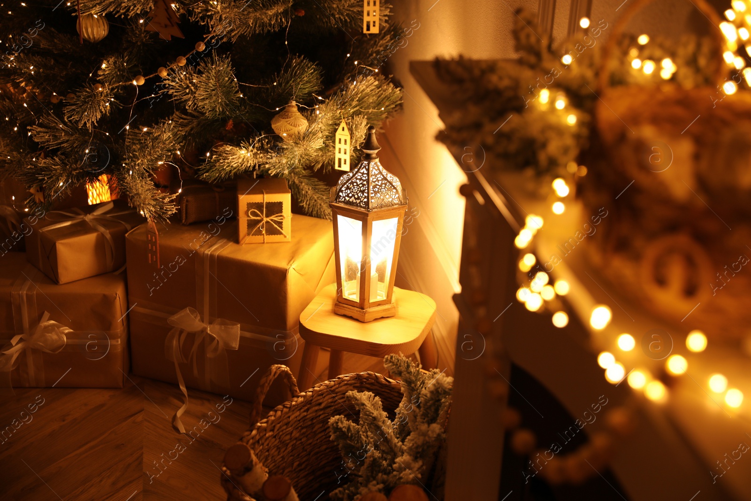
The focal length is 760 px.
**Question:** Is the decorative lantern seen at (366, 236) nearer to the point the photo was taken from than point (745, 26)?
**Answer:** no

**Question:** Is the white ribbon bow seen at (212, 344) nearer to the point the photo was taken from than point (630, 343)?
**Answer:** no

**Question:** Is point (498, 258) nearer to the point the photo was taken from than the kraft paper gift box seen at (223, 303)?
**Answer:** yes

